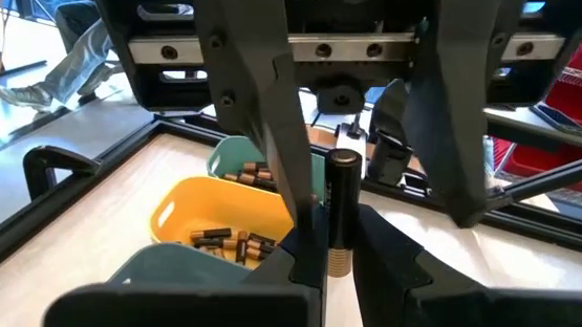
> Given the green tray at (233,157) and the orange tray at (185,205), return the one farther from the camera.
The green tray, it's more distant.
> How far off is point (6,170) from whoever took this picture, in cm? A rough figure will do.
Depth: 159 centimeters.
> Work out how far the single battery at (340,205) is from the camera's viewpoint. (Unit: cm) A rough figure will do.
It's roughly 9 centimeters from the lens.
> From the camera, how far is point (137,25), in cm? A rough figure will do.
About 13 centimeters.
